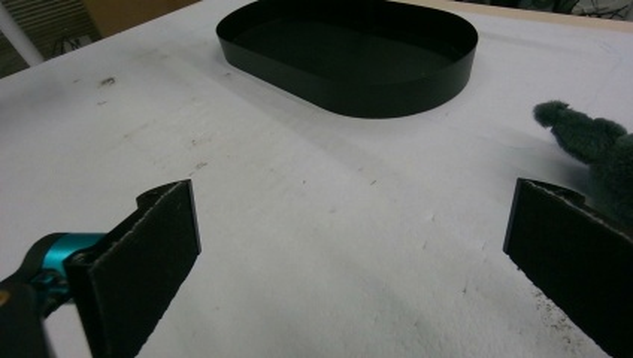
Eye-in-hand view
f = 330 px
depth to the spot at pixel <224, 212> (inches):
8.0
the spot at pixel <202, 166> or the spot at pixel <106, 75> in front:
spot at pixel <202, 166>
the spot at pixel <72, 132> distance to camera (inches):
12.1
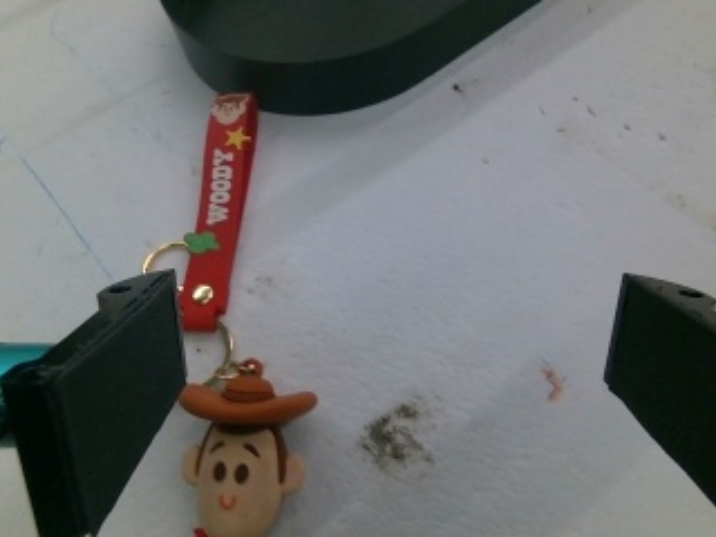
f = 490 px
depth to the spot at pixel <287, 455> (inches):
5.8
the spot at pixel <229, 63> or the spot at pixel <130, 289> in front:
spot at pixel <130, 289>
the spot at pixel <524, 242> distance to camera (inches):
7.4
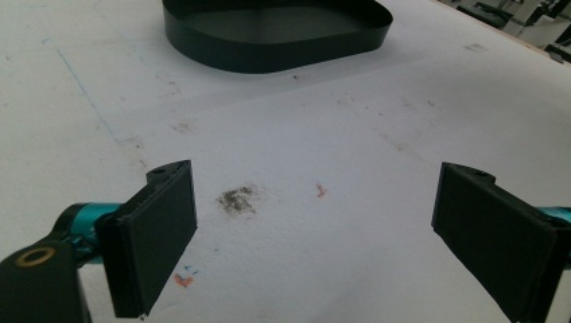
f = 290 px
depth to the spot at pixel <90, 150> (inches):
7.2
the spot at pixel <391, 159> or the spot at pixel <30, 133> in front:
spot at pixel <30, 133>
the spot at pixel <209, 80> distance to camera (inches):
10.2
